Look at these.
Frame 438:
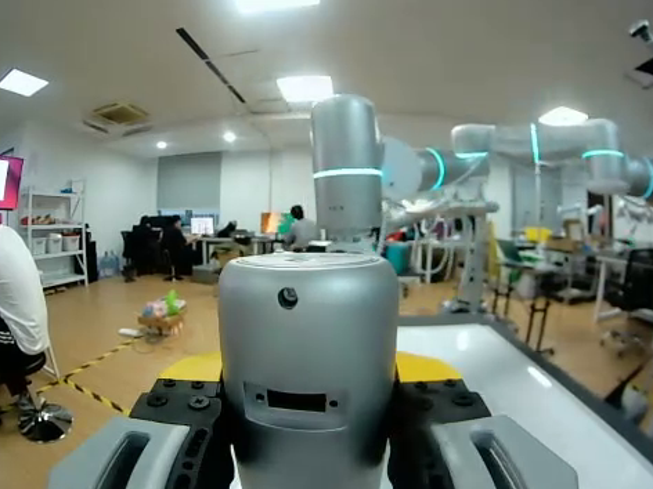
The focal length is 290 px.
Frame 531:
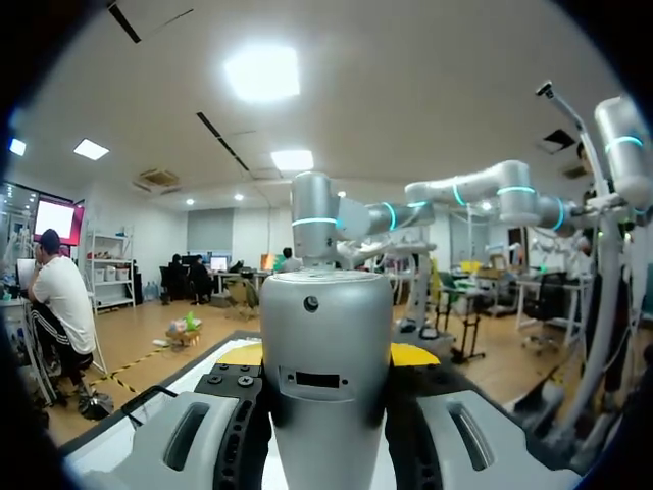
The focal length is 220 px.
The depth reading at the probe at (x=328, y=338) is 0.2 feet.
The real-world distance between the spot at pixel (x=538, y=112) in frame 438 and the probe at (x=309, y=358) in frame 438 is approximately 14.9 feet.
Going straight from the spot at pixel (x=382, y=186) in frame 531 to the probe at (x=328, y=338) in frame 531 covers 14.4 feet.
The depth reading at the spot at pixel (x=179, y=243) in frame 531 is 15.9 feet.
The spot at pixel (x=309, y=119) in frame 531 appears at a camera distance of 7.0 feet.
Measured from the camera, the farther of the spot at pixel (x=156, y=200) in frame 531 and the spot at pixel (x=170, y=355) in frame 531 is the spot at pixel (x=156, y=200) in frame 531.
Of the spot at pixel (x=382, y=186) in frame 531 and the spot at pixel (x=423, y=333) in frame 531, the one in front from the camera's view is the spot at pixel (x=423, y=333) in frame 531.
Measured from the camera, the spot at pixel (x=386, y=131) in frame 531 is 7.7 feet away.
